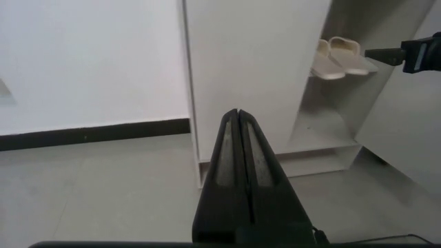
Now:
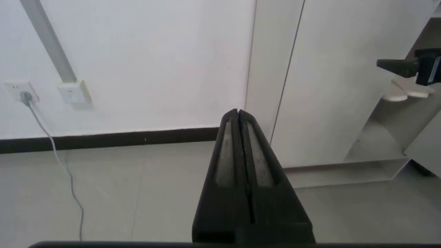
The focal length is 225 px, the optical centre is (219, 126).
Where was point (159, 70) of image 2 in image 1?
[79, 58]
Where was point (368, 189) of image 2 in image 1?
[323, 181]
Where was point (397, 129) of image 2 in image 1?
[347, 113]
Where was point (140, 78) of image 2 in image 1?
[60, 68]
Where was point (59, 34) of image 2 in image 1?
out of view
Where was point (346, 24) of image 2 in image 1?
out of view
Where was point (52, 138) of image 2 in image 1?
out of view
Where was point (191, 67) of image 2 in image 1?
[114, 53]
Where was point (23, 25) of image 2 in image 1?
out of view
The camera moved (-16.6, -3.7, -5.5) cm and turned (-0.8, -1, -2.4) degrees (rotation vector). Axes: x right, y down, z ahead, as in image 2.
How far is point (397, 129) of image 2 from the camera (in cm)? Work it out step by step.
In image 1: (347, 113)
Lens distortion: too large to triangulate
Depth by eye ≈ 64.5 cm
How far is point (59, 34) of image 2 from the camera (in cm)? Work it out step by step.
In image 1: out of view, so can't triangulate
Depth by eye ≈ 52.0 cm
